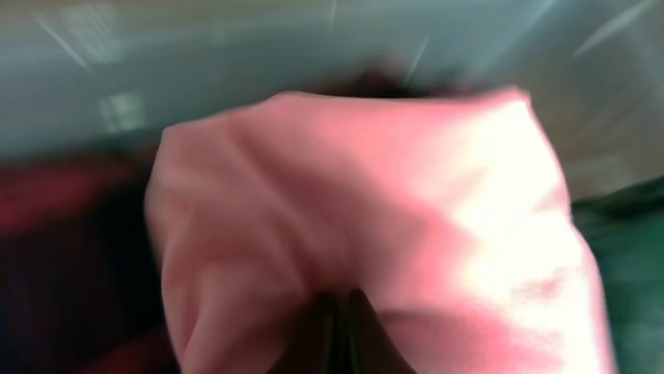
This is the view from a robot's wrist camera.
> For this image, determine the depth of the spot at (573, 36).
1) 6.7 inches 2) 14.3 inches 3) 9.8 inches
1) 6.7 inches
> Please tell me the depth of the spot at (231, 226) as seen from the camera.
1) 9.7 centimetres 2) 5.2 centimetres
1) 9.7 centimetres
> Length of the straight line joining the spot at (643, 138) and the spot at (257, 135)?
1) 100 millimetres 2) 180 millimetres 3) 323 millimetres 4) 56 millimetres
2) 180 millimetres
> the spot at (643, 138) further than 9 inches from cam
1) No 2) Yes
1) No
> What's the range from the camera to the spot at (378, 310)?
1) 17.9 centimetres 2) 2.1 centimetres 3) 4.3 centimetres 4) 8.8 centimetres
4) 8.8 centimetres
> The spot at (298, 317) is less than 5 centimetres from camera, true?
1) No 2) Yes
1) No
